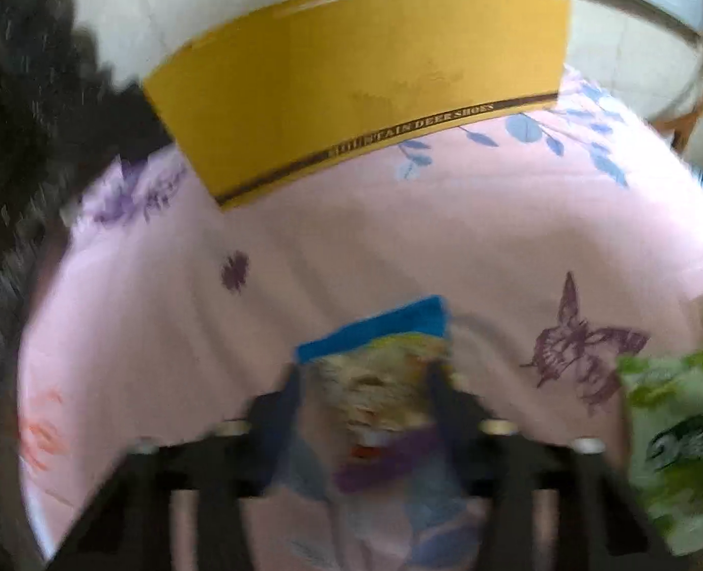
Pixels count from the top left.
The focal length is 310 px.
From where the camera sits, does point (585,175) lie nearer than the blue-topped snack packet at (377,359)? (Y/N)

N.

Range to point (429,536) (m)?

Approx. 0.092 m.

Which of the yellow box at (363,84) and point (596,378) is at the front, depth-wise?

Point (596,378).

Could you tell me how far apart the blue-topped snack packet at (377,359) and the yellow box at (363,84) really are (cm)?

Approx. 16.3 cm.

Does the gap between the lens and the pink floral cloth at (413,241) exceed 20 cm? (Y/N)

N.

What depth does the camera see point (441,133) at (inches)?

Approx. 8.5 in.

